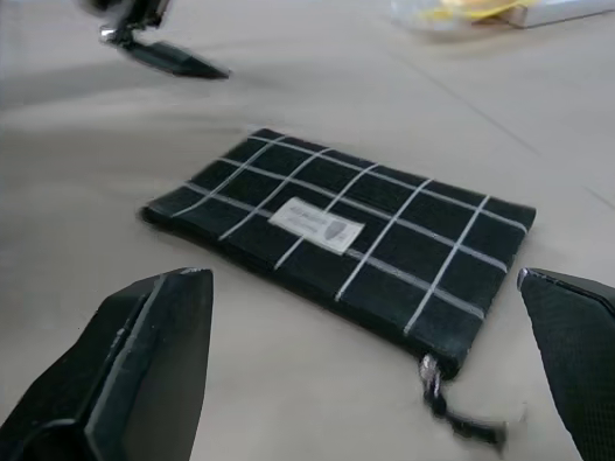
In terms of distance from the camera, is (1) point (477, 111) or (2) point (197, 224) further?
(1) point (477, 111)

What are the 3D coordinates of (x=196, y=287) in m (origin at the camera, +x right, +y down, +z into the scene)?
(-0.021, 0.011, 0.086)

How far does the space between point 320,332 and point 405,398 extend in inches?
2.07

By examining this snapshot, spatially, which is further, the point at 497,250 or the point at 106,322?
the point at 497,250

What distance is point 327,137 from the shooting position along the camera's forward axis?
36.8cm

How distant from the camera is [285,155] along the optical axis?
0.323 m

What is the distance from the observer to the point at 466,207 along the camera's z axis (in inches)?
10.99

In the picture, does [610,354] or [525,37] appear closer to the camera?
[610,354]

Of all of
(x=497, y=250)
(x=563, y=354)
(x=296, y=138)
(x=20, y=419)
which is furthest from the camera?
(x=296, y=138)

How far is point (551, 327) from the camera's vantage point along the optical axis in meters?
0.088

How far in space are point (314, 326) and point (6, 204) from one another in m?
0.230

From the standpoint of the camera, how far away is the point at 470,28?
0.552m

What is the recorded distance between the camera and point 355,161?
12.46 inches

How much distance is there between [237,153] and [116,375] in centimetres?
28.1

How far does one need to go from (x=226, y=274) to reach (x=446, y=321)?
120 mm

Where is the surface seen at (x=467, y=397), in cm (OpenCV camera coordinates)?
(7.1, 7.4, 20.1)

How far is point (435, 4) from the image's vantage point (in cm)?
55.7

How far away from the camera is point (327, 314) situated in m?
0.240

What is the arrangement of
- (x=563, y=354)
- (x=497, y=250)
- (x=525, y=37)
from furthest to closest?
(x=525, y=37)
(x=497, y=250)
(x=563, y=354)

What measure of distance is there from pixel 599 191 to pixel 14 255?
1.267 feet

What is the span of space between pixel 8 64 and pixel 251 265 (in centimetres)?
39.3

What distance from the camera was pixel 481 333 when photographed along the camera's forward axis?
0.753ft

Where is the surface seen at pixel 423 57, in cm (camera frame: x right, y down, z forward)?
(12.3, -18.4, 48.9)
